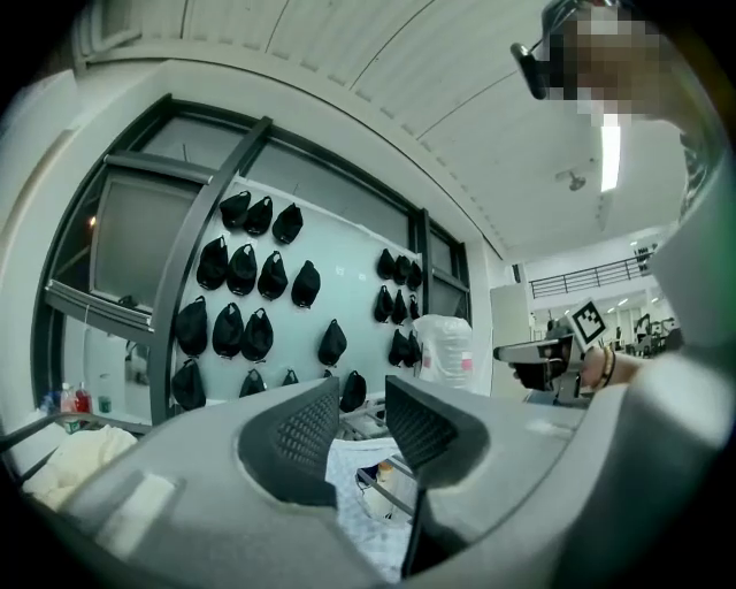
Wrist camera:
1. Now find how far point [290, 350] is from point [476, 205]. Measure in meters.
2.60 m.
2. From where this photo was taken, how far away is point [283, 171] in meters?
1.10 m.
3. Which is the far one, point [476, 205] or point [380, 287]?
Point [476, 205].
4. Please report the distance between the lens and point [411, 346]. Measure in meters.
1.28 m.
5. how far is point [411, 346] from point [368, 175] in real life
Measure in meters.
1.53 m.
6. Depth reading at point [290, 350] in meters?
0.88 m.
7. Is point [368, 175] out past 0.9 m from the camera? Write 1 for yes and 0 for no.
1
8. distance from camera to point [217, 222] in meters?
0.74 m.
